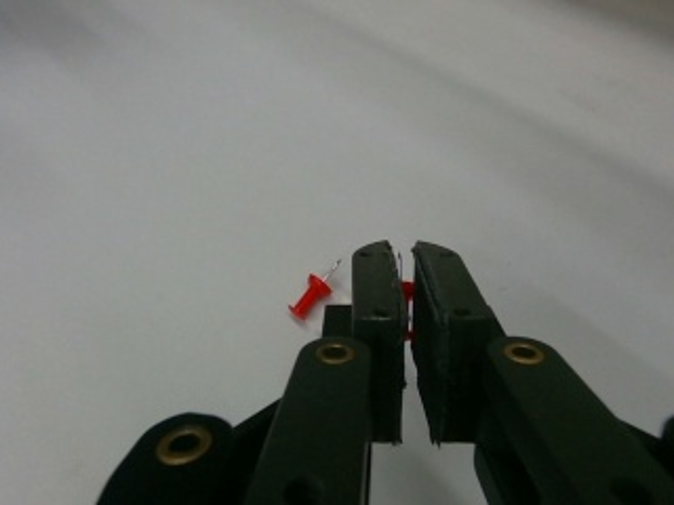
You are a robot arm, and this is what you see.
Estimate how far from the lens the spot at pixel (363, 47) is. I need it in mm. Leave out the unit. 208
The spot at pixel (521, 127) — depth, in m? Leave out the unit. 0.168
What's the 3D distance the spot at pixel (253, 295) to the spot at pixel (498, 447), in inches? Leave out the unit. 3.8
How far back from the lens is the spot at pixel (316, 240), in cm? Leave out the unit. 15.5
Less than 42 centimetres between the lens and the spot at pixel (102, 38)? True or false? true
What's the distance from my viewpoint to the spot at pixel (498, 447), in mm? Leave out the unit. 68
